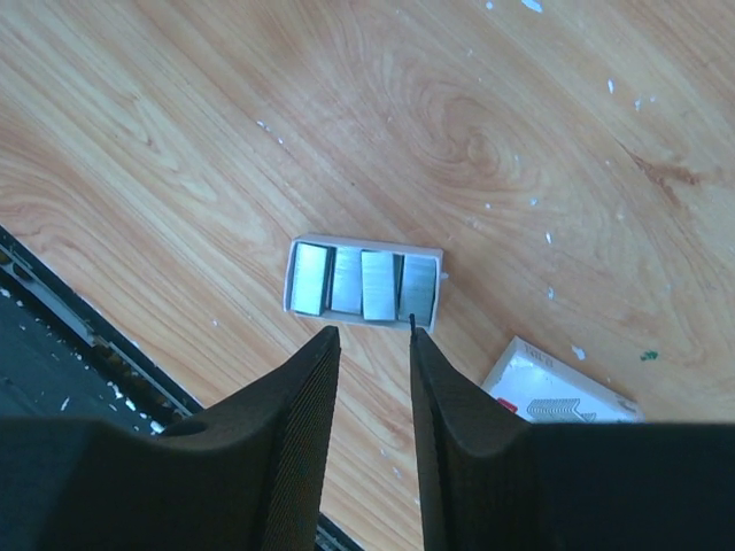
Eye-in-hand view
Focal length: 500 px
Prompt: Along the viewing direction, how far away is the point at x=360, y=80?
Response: 178 mm

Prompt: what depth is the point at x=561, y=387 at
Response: 174 mm

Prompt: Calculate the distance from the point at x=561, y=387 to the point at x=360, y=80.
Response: 132 mm

